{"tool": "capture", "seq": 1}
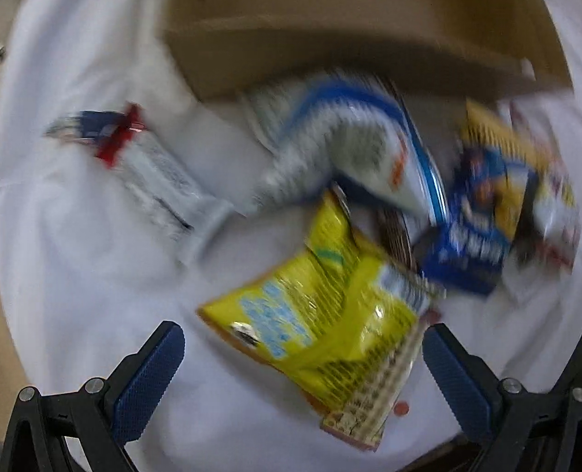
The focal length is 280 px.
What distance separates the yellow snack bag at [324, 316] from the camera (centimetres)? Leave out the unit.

11.8

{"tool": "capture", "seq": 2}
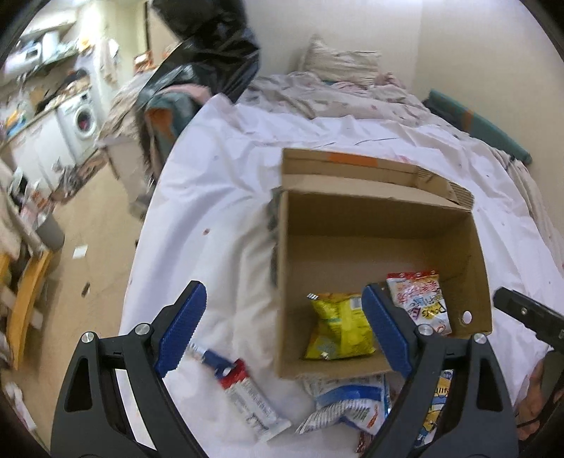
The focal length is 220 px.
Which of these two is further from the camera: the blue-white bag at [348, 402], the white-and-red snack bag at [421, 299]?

white-and-red snack bag

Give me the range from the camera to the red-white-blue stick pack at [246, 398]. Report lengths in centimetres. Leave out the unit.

17.8

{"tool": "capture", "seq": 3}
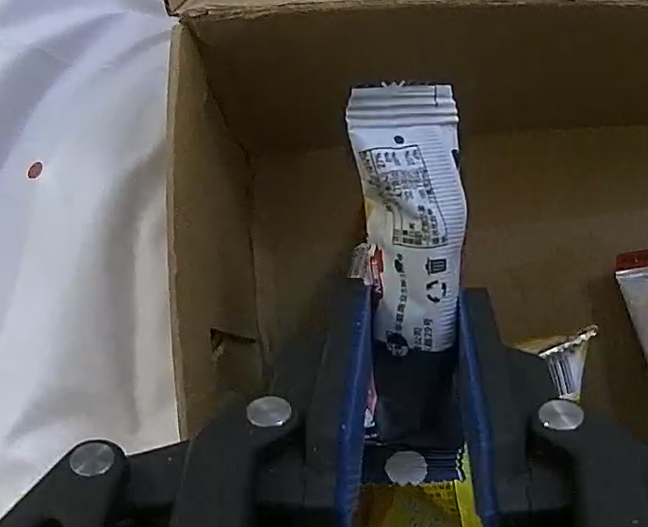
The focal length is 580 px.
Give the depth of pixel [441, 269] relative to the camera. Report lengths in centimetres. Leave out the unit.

11.2

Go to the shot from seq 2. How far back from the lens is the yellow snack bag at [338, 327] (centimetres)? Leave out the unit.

20.9

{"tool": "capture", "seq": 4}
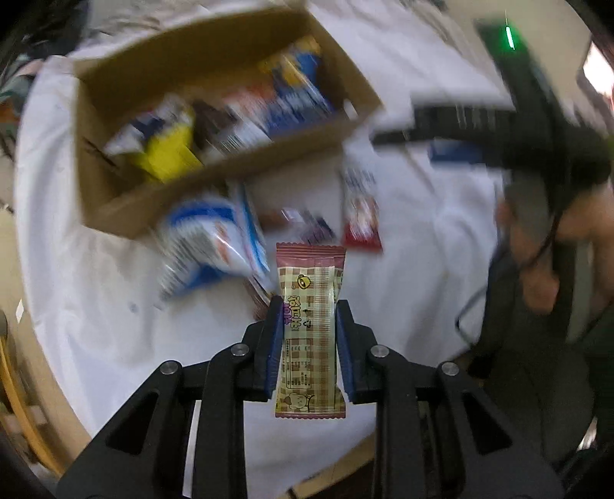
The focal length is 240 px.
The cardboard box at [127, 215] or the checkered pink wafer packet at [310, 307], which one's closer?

checkered pink wafer packet

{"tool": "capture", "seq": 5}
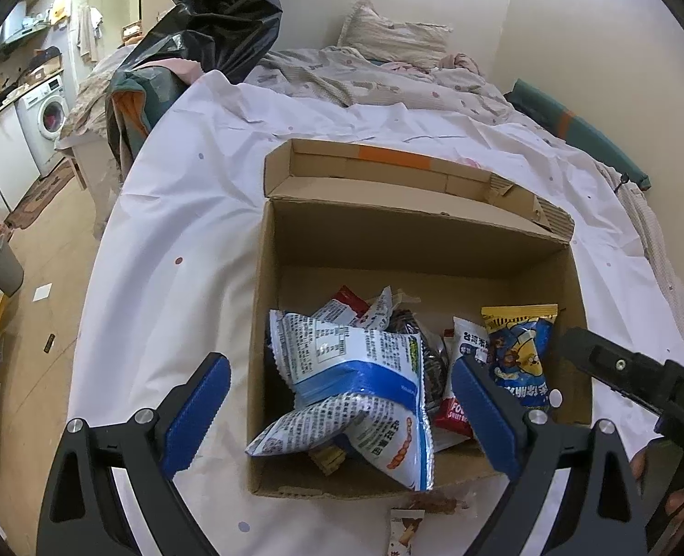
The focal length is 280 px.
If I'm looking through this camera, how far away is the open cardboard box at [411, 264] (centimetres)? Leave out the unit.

26.4

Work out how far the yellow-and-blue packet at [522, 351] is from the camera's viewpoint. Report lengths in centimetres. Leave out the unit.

19.8

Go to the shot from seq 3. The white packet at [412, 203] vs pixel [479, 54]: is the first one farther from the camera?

No

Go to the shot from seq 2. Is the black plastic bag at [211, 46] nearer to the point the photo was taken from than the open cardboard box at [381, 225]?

No

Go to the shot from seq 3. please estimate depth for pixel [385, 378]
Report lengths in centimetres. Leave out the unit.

11.8

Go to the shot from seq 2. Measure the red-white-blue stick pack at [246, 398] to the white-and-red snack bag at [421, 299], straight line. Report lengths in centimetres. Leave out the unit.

25.4

